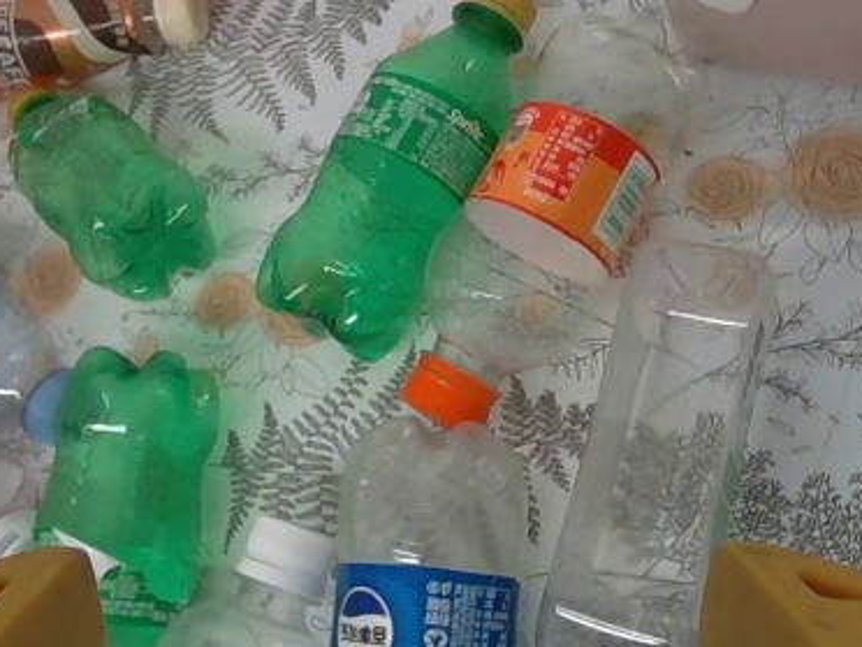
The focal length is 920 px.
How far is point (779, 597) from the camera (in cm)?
7.7
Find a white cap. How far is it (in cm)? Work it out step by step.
Location: (288, 555)
Endpoints: (278, 585), (299, 526)
Size in the image = sqrt((299 - 278)**2 + (585 - 526)**2) = 63 px
True size ~ 2.0 cm
Depth = focal length * true size / size in the image = 920 * 2.0 / 63 = 29.2 cm
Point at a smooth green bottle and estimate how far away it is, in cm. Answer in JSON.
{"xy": [411, 149], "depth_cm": 33.1}
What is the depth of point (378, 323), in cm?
33.3
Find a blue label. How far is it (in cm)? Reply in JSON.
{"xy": [422, 636], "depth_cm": 26.1}
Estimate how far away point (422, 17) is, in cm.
43.1
